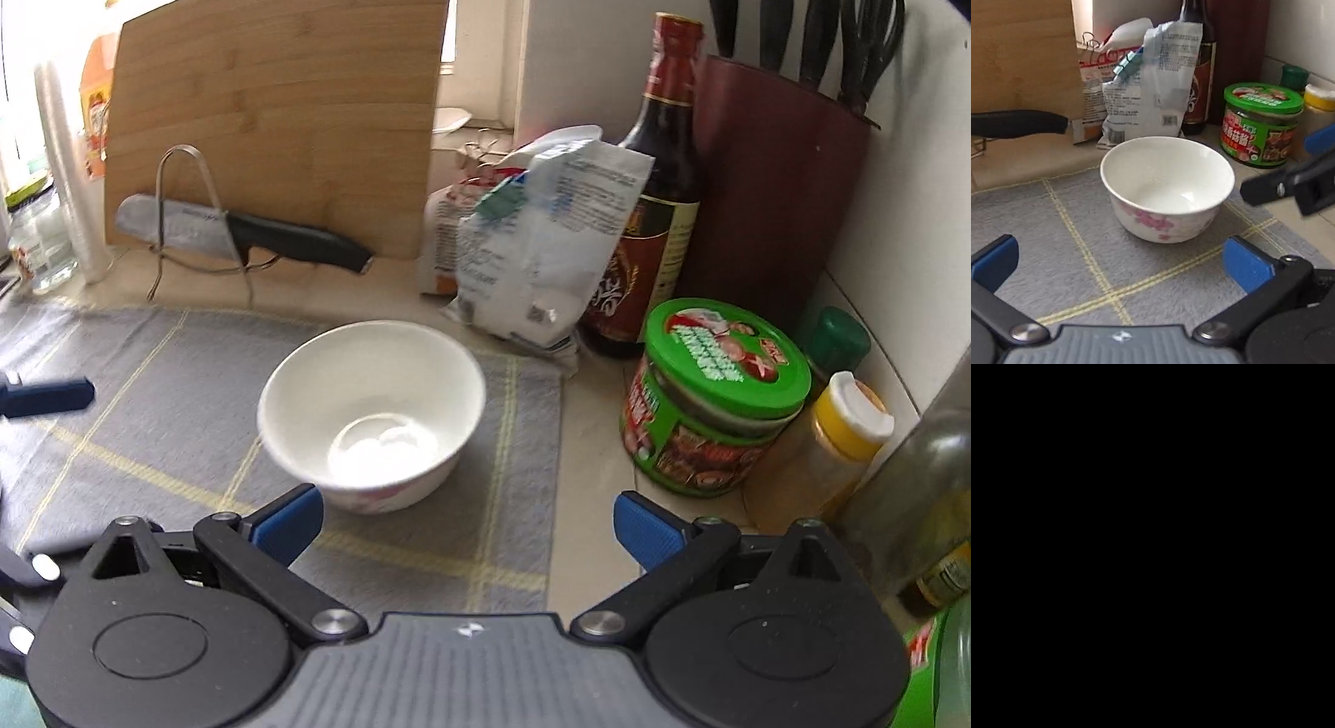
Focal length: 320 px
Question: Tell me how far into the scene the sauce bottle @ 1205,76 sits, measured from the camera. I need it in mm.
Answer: Around 392 millimeters

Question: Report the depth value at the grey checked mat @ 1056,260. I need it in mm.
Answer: Around 240 millimeters

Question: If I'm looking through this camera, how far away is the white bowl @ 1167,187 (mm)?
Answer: Around 312 millimeters

